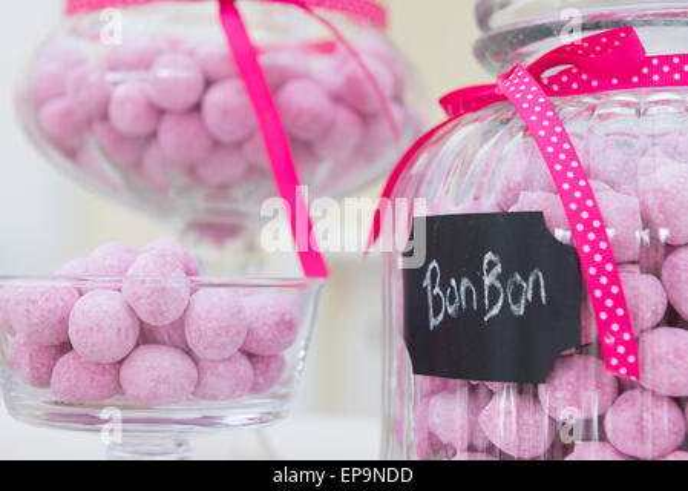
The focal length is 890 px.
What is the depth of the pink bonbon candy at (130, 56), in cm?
59.2
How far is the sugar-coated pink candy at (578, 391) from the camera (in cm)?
35.0
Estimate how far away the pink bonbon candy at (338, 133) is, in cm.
61.0
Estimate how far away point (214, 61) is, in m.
0.58
